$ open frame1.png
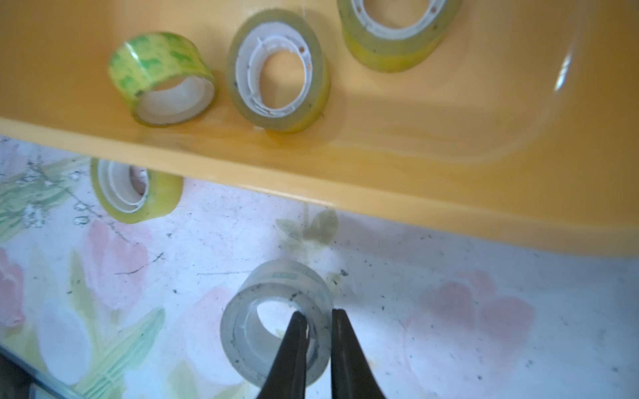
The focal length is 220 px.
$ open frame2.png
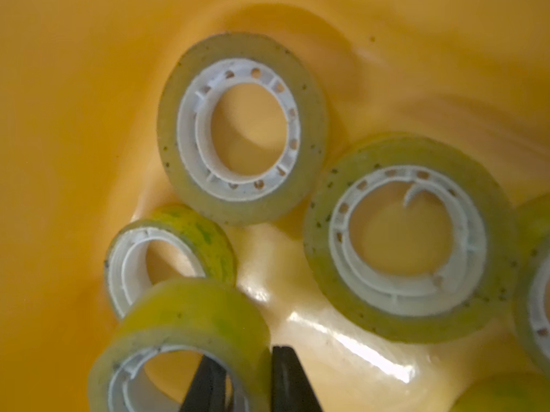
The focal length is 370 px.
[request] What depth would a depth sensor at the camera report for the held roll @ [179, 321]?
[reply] 83 millimetres
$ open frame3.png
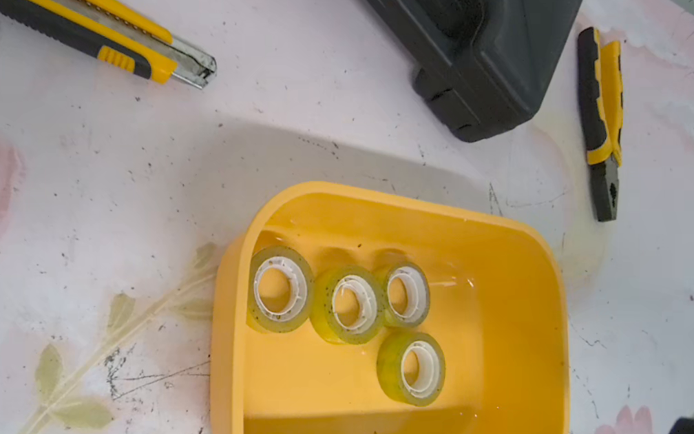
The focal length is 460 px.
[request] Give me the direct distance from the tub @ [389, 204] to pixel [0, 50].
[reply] 215 millimetres
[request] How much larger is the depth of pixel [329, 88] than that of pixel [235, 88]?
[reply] 44 millimetres
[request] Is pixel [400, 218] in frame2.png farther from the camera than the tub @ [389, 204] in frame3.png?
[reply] nope
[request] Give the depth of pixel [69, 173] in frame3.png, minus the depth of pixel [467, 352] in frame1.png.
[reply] 111 millimetres
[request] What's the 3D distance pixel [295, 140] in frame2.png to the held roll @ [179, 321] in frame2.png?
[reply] 50 millimetres
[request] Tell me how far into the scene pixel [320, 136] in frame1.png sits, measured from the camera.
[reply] 114 millimetres
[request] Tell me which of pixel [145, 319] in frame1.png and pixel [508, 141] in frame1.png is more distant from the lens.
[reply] pixel [145, 319] in frame1.png
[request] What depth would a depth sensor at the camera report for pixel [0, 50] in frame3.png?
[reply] 216 millimetres
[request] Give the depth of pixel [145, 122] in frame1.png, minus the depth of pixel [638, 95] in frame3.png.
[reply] -473 millimetres
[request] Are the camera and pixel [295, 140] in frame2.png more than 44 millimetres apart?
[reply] yep
